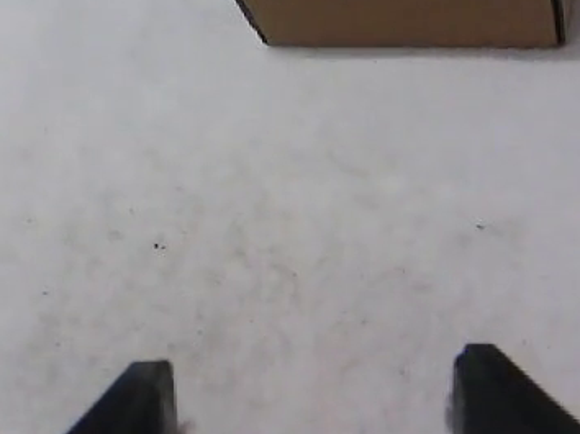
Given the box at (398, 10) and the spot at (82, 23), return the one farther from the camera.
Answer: That's the spot at (82, 23).
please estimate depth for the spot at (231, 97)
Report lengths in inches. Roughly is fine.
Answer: Depth: 16 inches.
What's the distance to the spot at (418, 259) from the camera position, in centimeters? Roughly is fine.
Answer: Roughly 32 centimeters from the viewpoint.
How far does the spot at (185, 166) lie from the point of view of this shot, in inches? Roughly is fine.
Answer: About 15 inches from the camera.
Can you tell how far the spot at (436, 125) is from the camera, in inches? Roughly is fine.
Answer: Its depth is about 14 inches.
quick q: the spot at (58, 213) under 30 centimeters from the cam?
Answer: No
